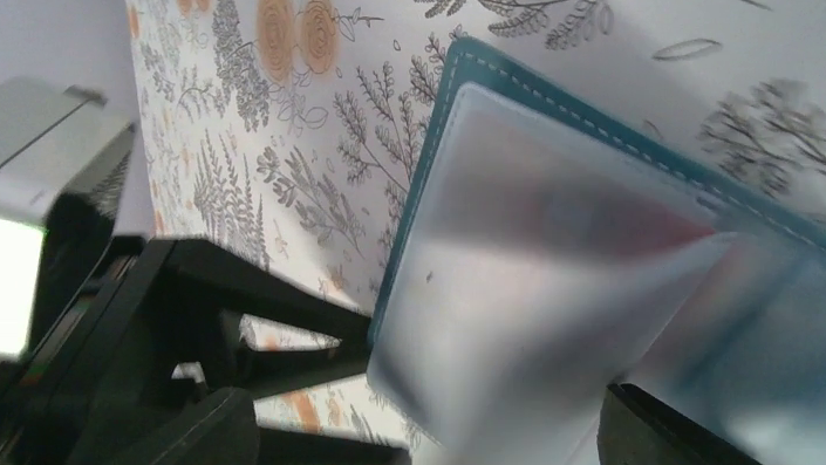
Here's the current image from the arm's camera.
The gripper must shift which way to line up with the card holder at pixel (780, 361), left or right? Looks like right.
